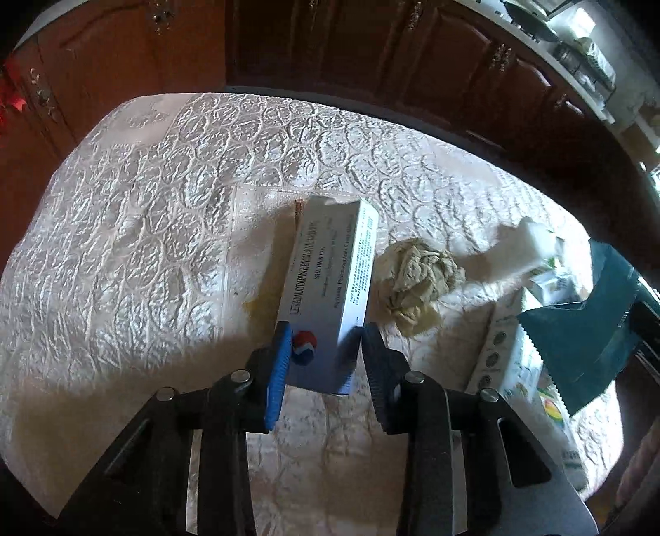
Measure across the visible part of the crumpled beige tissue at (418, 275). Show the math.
Actual size ~ 5.3 cm
Endpoints: (391, 320), (435, 247)
Apparent size = sqrt((435 - 391)**2 + (320 - 247)**2) = 85 px
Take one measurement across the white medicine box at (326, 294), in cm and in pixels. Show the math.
Actual size ~ 4.5 cm
Endpoints: (284, 286), (366, 302)
Apparent size = sqrt((366 - 284)**2 + (302 - 286)**2) = 84 px
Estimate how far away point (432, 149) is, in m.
0.24
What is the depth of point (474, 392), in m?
0.14
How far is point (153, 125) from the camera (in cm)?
19.2
